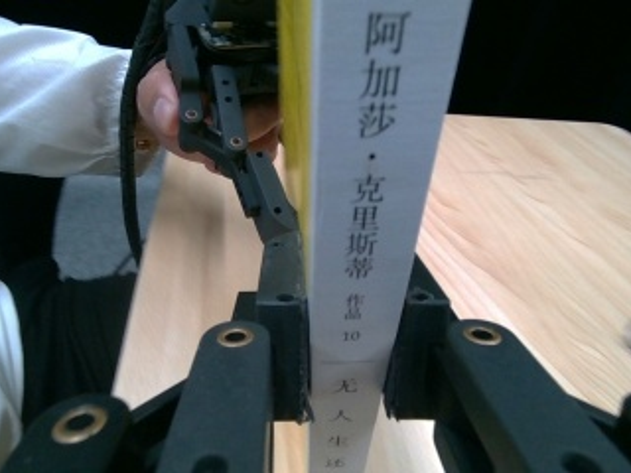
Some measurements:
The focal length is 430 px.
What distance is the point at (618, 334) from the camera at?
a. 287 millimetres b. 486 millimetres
a. 287 millimetres
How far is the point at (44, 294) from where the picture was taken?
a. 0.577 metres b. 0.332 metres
b. 0.332 metres
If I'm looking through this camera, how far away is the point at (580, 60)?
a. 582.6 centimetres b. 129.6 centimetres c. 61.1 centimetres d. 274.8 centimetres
b. 129.6 centimetres
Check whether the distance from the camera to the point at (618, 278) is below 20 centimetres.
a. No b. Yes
a. No
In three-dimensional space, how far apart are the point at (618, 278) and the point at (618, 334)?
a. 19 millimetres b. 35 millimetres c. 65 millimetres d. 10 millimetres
c. 65 millimetres
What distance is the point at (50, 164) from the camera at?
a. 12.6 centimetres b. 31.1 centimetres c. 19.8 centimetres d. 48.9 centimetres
b. 31.1 centimetres
